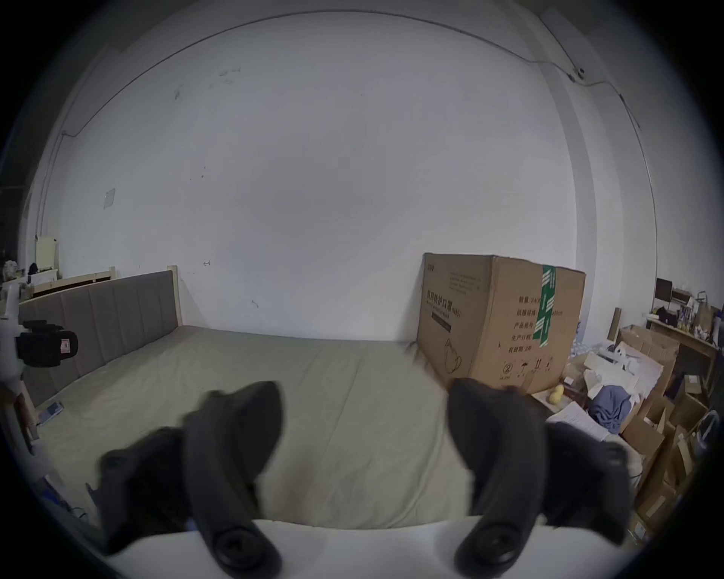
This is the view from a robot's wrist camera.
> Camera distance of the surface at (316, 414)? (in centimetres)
About 55.7 cm from the camera.
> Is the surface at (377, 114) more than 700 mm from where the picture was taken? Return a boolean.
True
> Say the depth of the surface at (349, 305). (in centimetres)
116.2 cm from the camera.
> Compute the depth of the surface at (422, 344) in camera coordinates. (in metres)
About 1.091 m from the camera.
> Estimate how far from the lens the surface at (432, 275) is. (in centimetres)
Maybe 101.1 cm.
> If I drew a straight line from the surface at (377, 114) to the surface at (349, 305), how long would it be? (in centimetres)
Approximately 114.0 cm.
